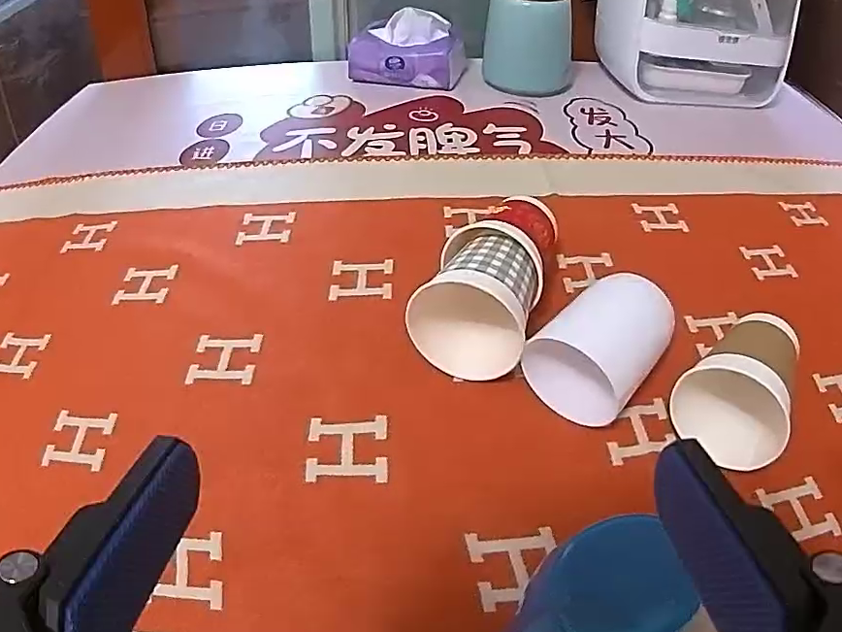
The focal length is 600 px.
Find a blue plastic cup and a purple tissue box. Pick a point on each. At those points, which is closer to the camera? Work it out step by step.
Blue plastic cup: at (608, 598), depth ≈ 16.6 cm
Purple tissue box: at (436, 63), depth ≈ 69.8 cm
Comparison: 16.6 < 69.8
Answer: blue plastic cup
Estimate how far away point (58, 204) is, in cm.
52.0
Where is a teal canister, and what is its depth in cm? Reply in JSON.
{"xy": [528, 49], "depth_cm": 67.1}
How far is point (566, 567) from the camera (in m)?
0.17
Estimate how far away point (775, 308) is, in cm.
41.2
